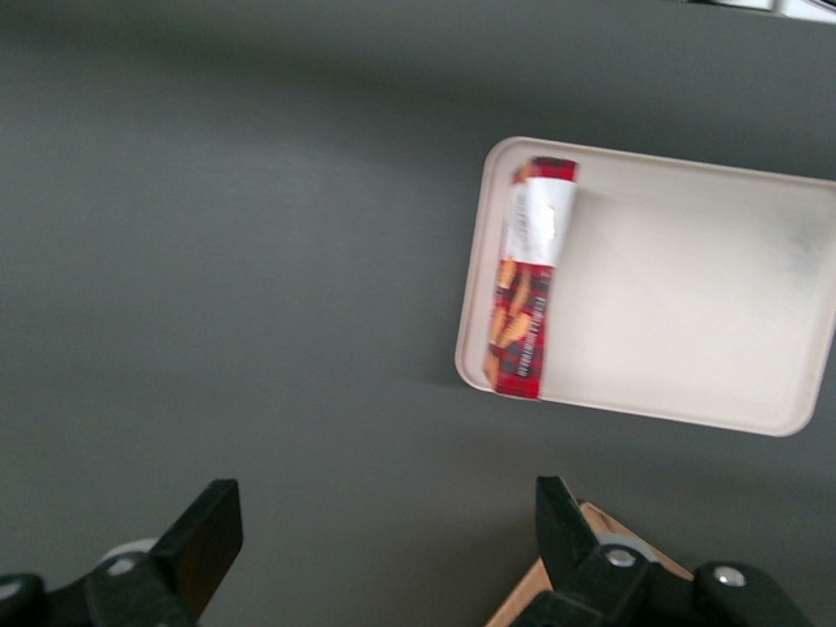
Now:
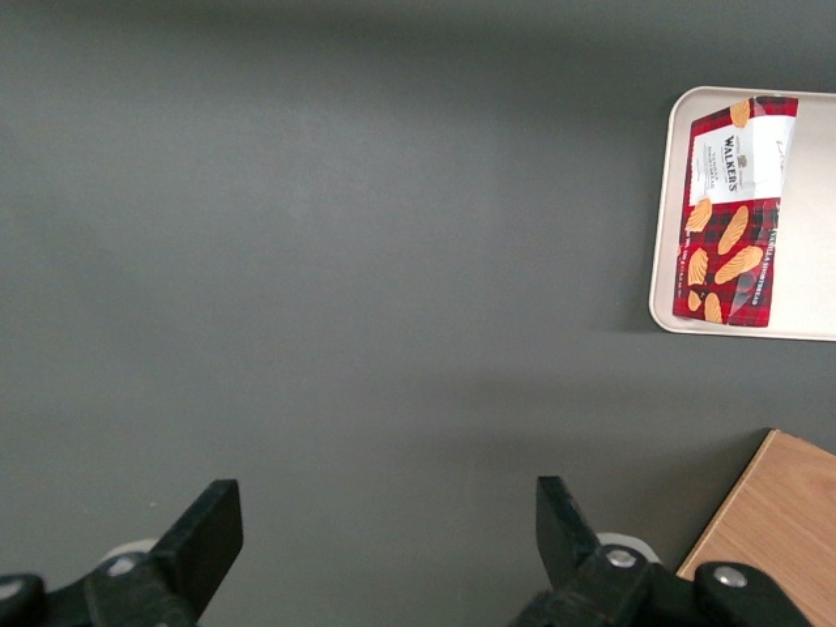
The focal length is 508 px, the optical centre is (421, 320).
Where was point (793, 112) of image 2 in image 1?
[570, 177]
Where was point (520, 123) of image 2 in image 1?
[333, 159]
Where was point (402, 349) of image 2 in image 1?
[205, 377]
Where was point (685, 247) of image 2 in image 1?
[495, 303]
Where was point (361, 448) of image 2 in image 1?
[159, 472]
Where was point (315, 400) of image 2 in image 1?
[117, 419]
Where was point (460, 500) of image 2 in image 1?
[255, 537]
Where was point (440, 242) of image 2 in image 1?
[247, 273]
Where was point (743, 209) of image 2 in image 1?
[526, 272]
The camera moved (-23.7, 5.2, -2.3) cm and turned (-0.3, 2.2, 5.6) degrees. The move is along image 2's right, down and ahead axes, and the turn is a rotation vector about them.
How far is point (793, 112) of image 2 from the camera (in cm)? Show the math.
In image 1: (570, 177)
Lens distortion: small
Corrected for the turn = (570, 177) rotated by (0.3, -2.2, -5.6) degrees = (535, 163)
Shift in x = 535 - 793 = -258 px
Pixels from centre = 535 - 421 = 114 px
Depth = (focal length × move right - pixels from centre × move ahead) / shift = (508 × (-23.7) - 114 × (-2.3)) / (-258) = (-12039.6 - (-262.2)) / (-258) = -11777.4 / (-258) = 45.6 cm
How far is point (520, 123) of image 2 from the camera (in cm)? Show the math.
In image 1: (333, 159)
Lens distortion: small
Corrected for the turn = (333, 159) rotated by (0.3, -2.2, -5.6) degrees = (297, 165)
Shift in x = 297 - 520 = -223 px
Pixels from centre = 297 - 421 = -124 px
Depth = (focal length × move right - pixels from centre × move ahead) / shift = (508 × (-23.7) - (-124) × (-2.3)) / (-223) = (-12039.6 - 285.2) / (-223) = -12324.8 / (-223) = 55.3 cm
